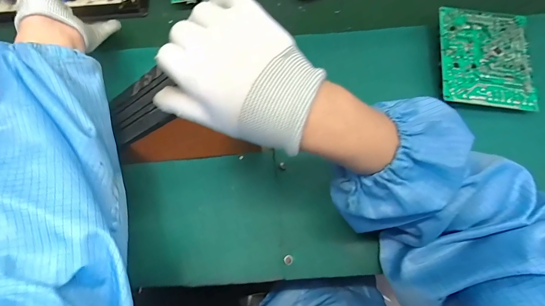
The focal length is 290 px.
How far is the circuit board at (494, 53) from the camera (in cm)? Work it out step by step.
Endpoints: (487, 11), (487, 106)
Physical span ≈ 12.8 cm
Span in the image = 106 − 11 = 95 px
Depth = focal length × physical span / span in the image = 290 × 12.8 / 95 = 39.1 cm
